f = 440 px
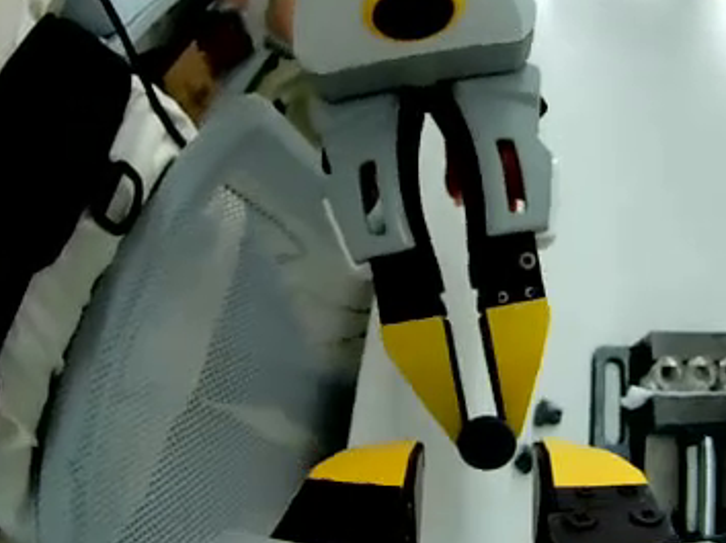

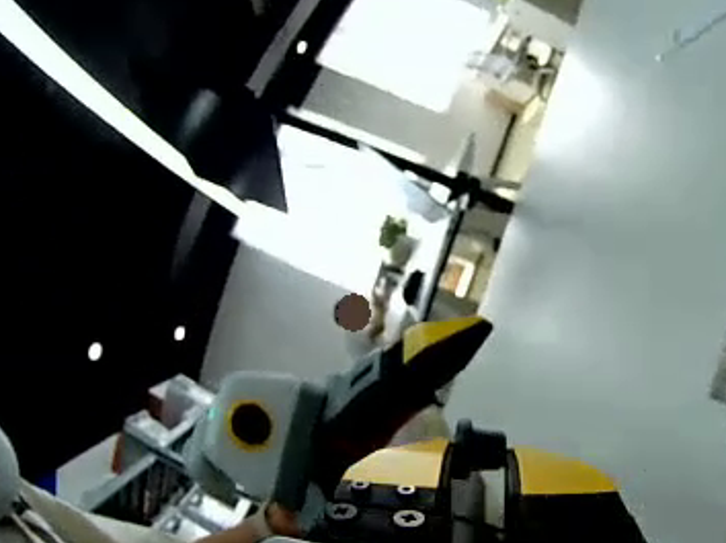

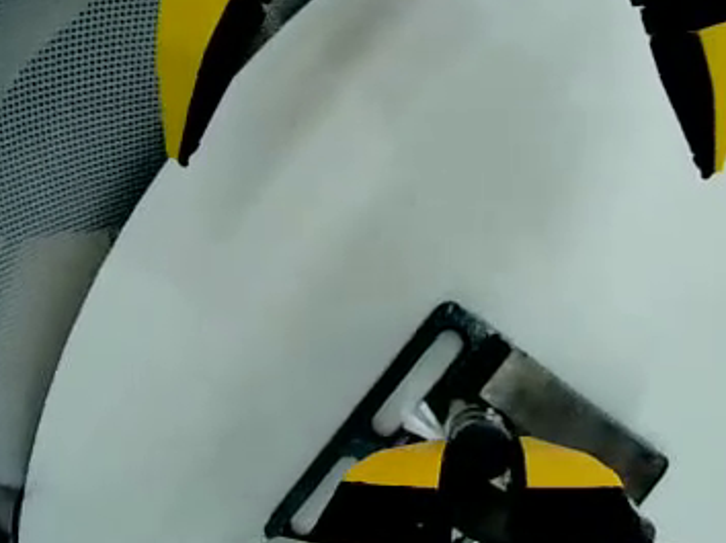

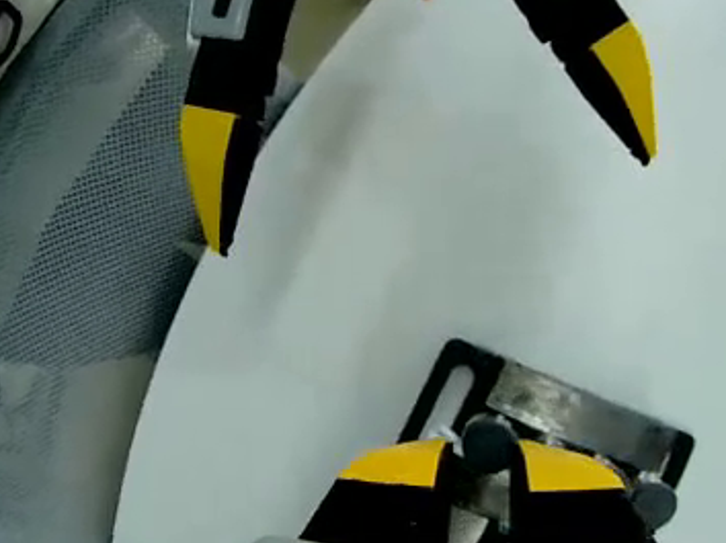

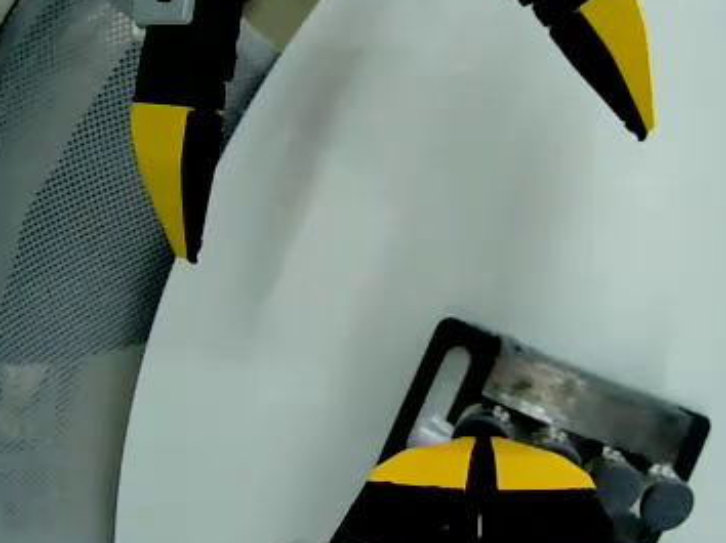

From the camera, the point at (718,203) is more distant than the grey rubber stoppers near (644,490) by 5.2 centimeters.
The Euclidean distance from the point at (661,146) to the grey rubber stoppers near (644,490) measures 16.5 centimeters.
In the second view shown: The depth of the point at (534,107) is 423.4 centimeters.
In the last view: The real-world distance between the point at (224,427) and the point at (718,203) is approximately 28.6 centimeters.
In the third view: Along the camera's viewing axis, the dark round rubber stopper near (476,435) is 11.2 centimeters out.
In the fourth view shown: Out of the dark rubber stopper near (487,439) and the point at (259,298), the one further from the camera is the point at (259,298).
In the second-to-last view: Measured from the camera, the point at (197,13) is 11.6 centimeters away.
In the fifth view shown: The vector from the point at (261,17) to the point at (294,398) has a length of 141.1 centimeters.
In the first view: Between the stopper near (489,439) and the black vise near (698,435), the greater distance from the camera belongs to the black vise.
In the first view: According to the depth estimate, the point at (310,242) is 33.9 centimeters from the camera.
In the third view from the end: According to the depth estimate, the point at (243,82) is 21.4 centimeters from the camera.
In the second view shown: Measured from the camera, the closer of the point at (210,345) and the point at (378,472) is the point at (378,472).
